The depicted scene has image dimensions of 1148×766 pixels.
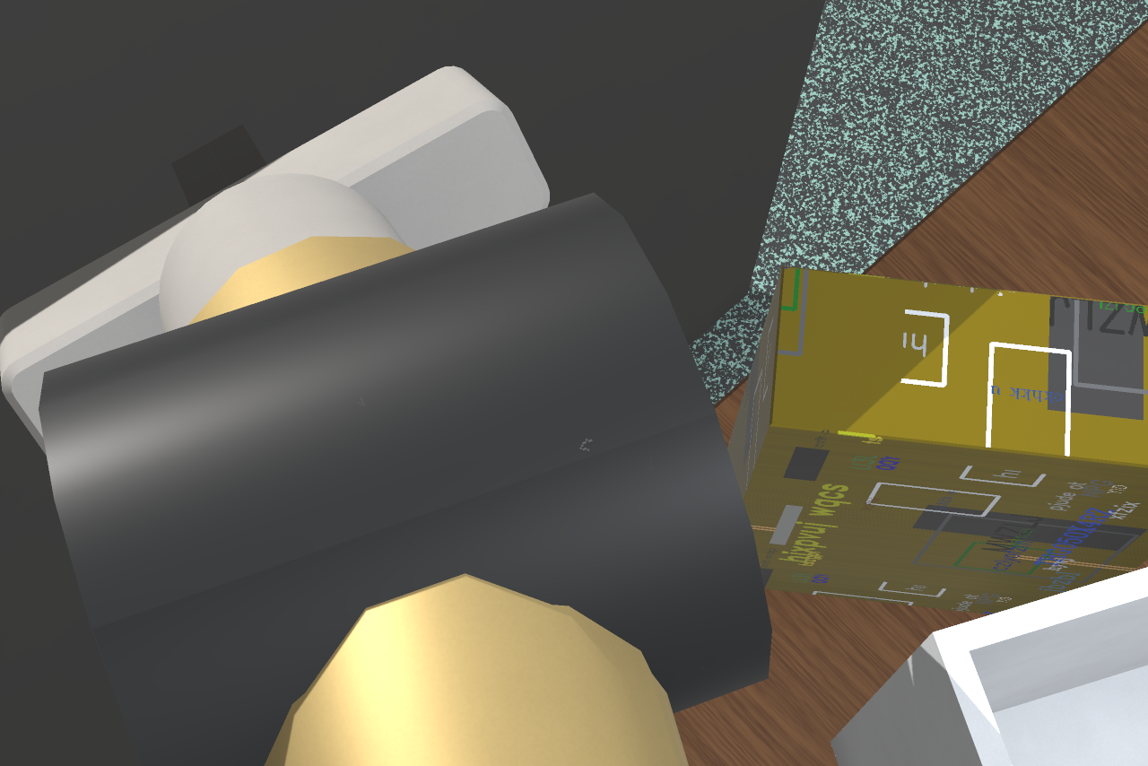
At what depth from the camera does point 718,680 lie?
1.129ft

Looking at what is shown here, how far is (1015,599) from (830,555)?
9.1 cm

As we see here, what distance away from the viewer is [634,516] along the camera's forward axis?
1.038 feet

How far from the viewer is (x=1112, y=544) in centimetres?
67.6

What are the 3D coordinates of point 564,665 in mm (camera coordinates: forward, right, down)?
(309, -2, 48)

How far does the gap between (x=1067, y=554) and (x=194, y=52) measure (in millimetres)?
394

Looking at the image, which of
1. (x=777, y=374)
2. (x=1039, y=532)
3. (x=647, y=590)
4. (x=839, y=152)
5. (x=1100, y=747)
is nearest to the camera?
(x=647, y=590)

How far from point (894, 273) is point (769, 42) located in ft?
1.374

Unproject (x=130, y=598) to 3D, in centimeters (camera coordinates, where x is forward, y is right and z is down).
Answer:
(30.4, -7.4, 3.6)

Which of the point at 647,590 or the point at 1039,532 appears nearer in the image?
the point at 647,590

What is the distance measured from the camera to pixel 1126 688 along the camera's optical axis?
0.783 metres

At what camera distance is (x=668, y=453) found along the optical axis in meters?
0.316

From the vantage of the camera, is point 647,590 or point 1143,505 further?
point 1143,505

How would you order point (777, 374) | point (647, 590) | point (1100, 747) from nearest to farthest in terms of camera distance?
point (647, 590), point (777, 374), point (1100, 747)

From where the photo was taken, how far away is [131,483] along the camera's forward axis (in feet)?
1.020

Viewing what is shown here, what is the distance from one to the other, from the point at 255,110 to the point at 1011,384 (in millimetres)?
361

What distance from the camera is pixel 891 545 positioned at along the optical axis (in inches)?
28.01

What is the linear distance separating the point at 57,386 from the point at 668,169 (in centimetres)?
96.5

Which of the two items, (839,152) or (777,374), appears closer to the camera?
(777,374)

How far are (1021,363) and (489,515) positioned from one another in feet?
1.099

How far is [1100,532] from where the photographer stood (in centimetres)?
66.4

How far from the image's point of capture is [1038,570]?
2.363 feet

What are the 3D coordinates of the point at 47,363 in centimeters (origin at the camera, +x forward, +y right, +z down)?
(47.7, -13.8, -0.5)
